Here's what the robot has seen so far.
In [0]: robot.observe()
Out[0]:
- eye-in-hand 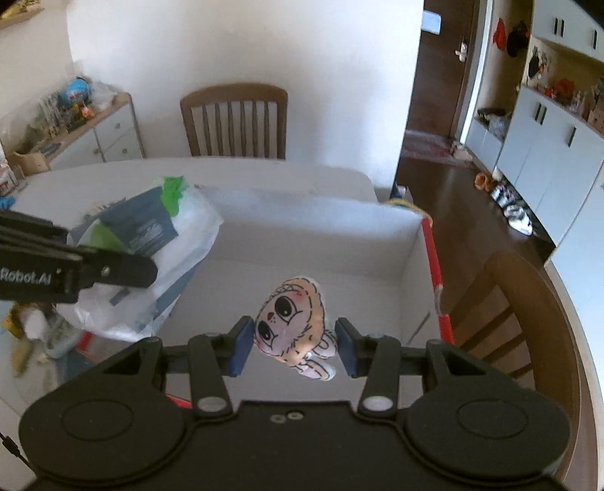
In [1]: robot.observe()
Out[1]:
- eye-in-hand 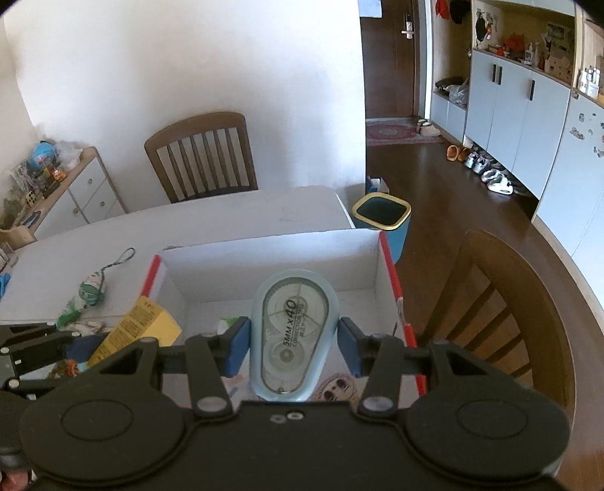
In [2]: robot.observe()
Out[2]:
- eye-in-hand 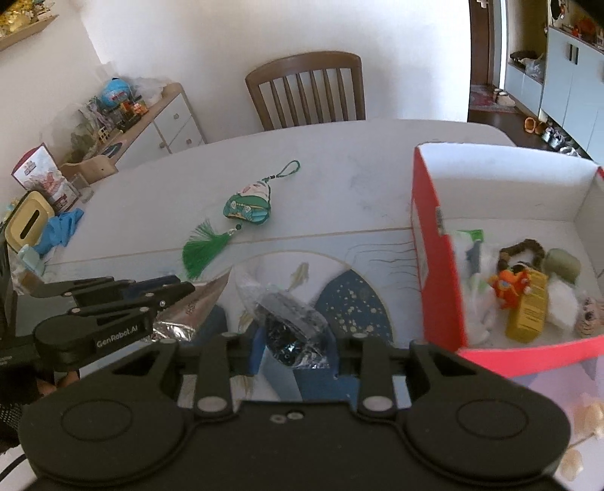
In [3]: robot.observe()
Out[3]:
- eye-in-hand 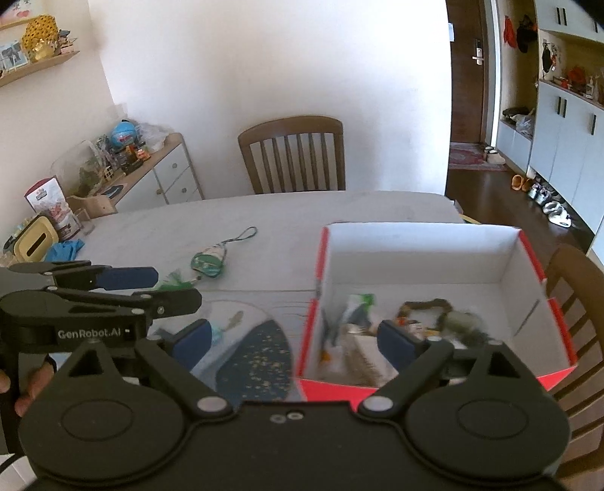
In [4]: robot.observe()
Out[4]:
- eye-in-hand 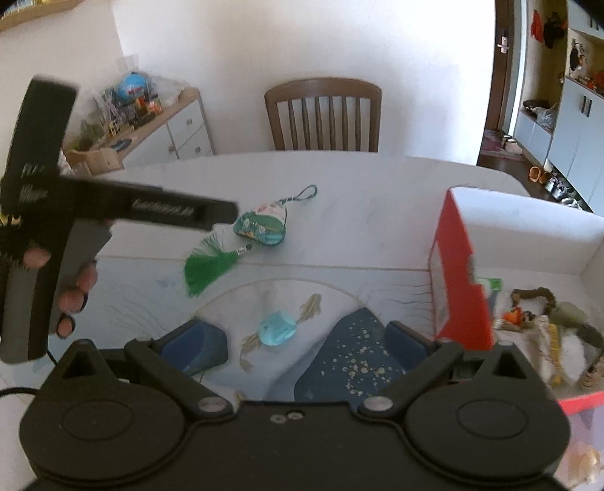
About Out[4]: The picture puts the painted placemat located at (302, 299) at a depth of 31.6 cm.
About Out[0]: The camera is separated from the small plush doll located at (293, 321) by 13.4 cm.
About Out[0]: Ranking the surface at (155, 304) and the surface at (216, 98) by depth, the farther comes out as the surface at (216, 98).
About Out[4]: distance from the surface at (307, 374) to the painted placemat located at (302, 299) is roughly 9.0 cm
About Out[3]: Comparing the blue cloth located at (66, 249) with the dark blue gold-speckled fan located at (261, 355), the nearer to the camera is the dark blue gold-speckled fan.
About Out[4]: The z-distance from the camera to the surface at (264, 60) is 94.7 cm.
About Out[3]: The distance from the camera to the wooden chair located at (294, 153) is 123.1 cm.
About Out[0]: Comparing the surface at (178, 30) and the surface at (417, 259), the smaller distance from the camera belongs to the surface at (417, 259).
